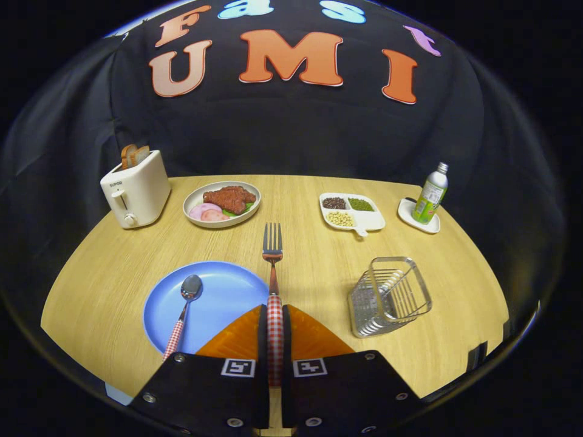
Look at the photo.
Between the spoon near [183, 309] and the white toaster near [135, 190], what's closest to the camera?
The spoon
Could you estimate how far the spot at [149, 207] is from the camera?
~38.4 cm
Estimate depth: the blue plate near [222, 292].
~27.5 cm
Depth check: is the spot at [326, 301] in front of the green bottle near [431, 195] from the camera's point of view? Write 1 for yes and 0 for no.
1
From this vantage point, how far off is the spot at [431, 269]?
~32.8 cm
